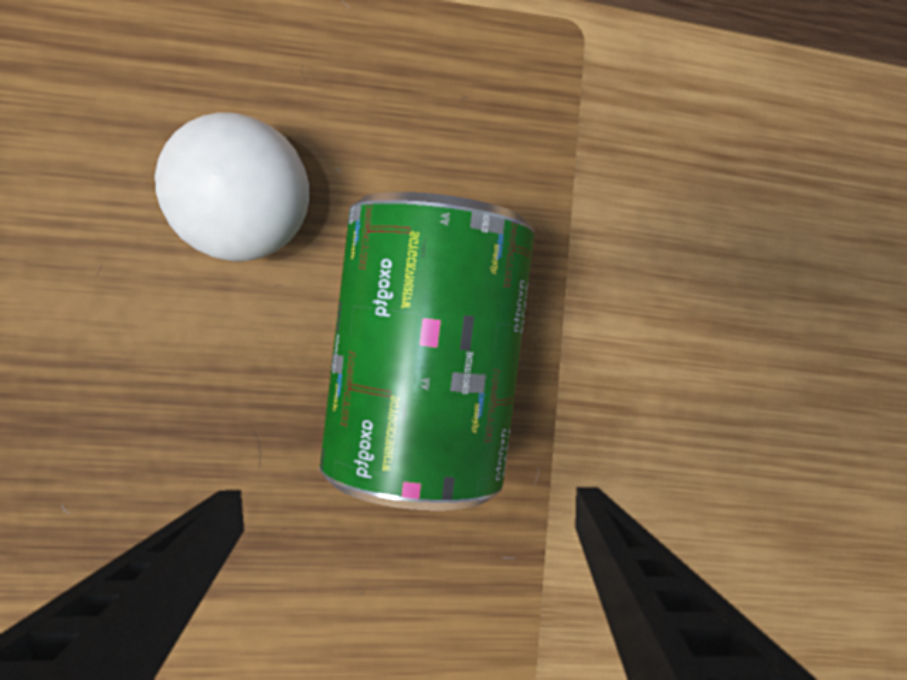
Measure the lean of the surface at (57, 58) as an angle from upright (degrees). 90 degrees
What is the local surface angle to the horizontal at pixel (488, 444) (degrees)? 40 degrees
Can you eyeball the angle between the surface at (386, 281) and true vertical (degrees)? 57 degrees
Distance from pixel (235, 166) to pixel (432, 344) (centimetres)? 9 cm
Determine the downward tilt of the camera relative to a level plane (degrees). 82 degrees
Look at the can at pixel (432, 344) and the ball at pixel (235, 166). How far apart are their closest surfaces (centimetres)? 2 cm
